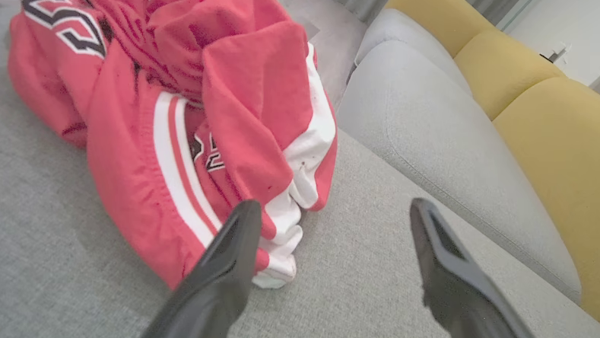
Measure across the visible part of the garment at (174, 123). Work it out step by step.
Physical span ≈ 14.1 cm
Opposite edges: (95, 183), (303, 29)
Apparent span = sqrt((303 - 95)^2 + (183 - 29)^2) = 259 px
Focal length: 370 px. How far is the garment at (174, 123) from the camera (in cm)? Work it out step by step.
Depth = focal length * physical span / apparent span = 370 * 14.1 / 259 = 20.1 cm
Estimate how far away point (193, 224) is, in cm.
17.7
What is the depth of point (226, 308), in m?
0.078
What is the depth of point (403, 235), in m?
0.339
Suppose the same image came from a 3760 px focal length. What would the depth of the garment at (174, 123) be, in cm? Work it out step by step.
Depth = focal length * physical span / apparent span = 3760 * 14.1 / 259 = 204.7 cm
